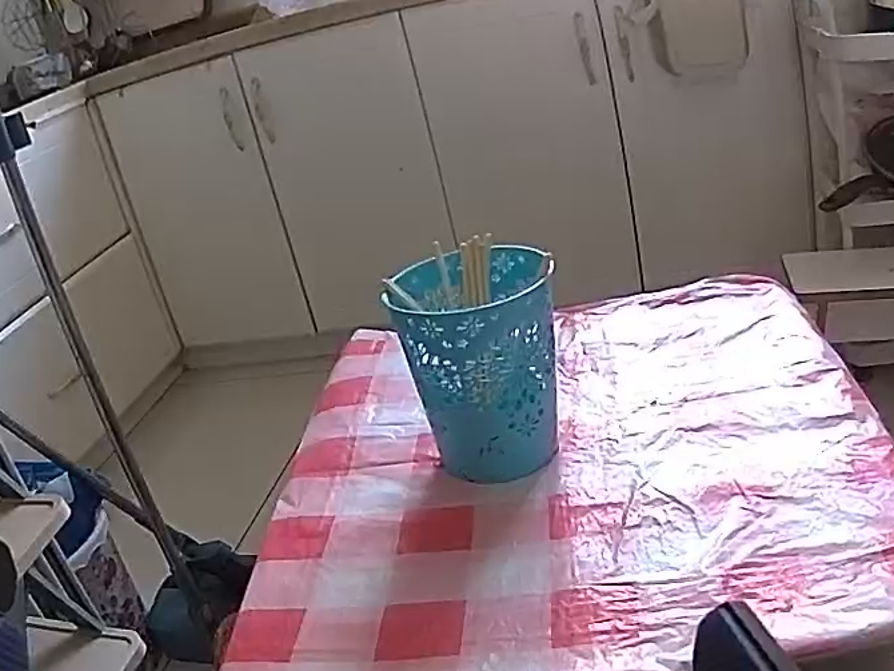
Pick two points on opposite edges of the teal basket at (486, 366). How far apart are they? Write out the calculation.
Real size ~ 11.2 cm
Edges: (409, 367), (553, 362)
Size in pixels = sqrt((553 - 409)**2 + (367 - 362)**2) = 144 px
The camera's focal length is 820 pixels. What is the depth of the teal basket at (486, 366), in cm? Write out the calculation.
Distance = focal length * real size / size in pixels = 820 * 11.2 / 144 = 63.8 cm
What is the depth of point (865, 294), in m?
1.095
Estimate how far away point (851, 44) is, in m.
1.027
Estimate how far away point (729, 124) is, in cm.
139.4
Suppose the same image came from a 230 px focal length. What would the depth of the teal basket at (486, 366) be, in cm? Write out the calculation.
Distance = focal length * real size / size in pixels = 230 * 11.2 / 144 = 17.9 cm
